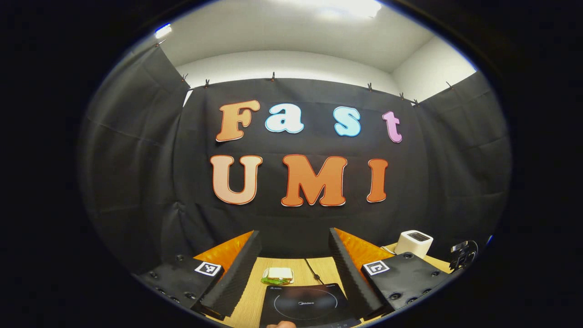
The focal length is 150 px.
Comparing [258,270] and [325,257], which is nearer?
[258,270]

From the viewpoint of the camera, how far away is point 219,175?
2.387 ft

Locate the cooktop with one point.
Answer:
(305,305)

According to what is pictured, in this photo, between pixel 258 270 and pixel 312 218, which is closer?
pixel 258 270

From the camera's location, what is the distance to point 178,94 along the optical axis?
699 millimetres

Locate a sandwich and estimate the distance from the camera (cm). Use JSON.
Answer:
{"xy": [278, 274], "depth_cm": 45.7}

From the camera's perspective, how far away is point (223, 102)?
790 millimetres

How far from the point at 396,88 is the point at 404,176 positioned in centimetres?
190.4

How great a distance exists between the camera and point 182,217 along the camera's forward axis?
689mm

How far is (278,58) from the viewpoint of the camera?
4.524 feet

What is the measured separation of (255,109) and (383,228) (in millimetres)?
1191

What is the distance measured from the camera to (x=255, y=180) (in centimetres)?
73.5

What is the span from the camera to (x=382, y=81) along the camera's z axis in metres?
1.518

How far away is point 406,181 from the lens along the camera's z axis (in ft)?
2.545

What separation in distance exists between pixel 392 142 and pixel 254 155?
877 mm

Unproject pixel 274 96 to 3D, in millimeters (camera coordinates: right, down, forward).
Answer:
(-99, -484, 807)

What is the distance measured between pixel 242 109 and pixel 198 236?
3.149ft

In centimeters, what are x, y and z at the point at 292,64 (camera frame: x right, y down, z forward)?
(1.6, -141.9, 138.9)

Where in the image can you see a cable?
(311, 269)
